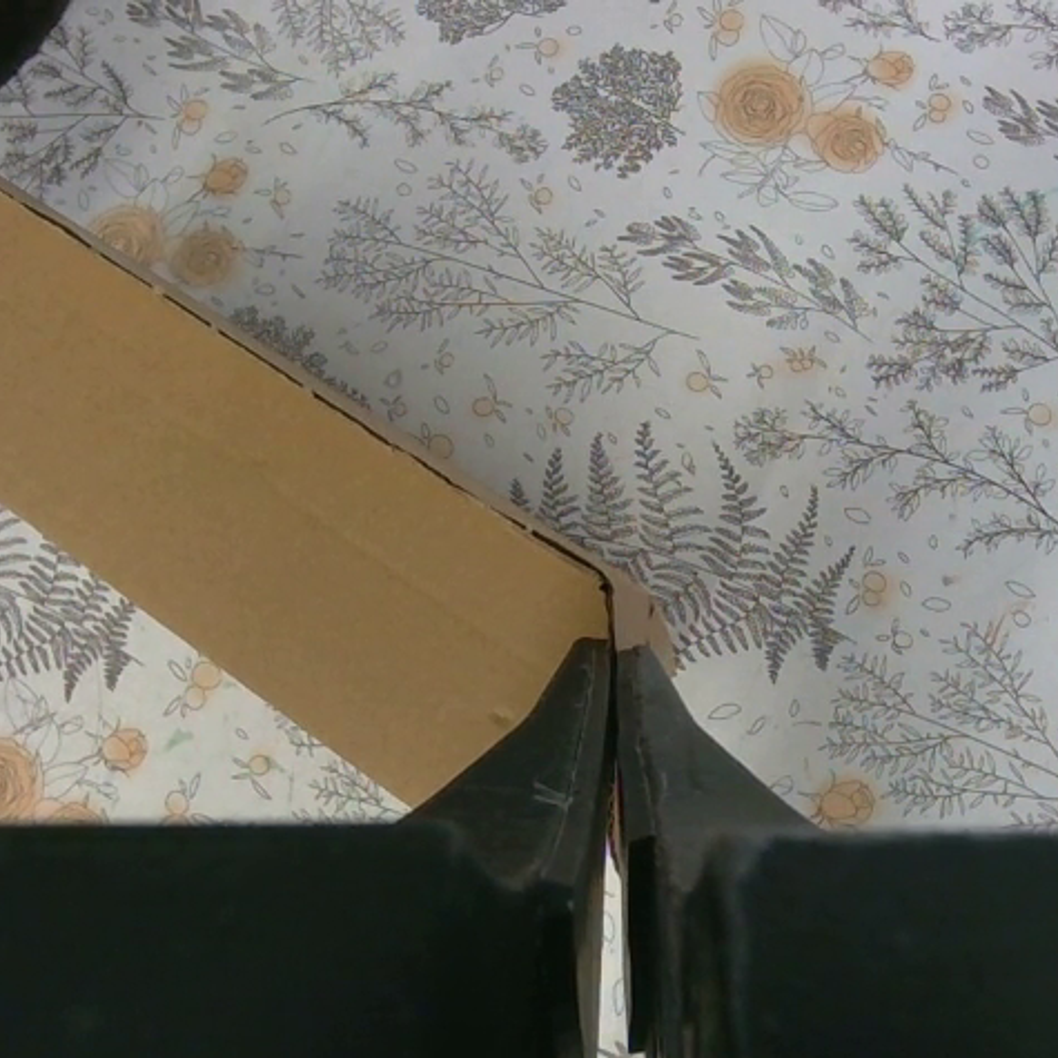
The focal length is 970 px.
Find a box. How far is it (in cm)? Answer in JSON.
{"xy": [370, 591], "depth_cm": 19.7}
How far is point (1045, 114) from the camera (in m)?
0.40
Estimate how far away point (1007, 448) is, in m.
0.38
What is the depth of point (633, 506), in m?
0.39
